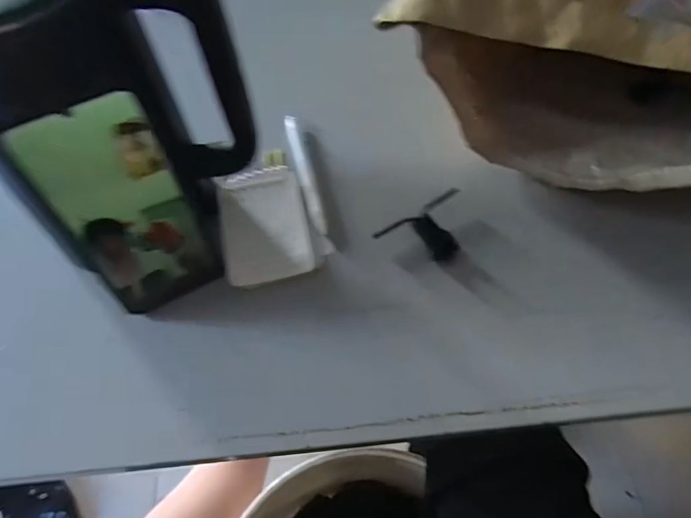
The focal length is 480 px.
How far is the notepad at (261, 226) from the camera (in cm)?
40.7
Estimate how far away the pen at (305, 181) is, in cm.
43.7
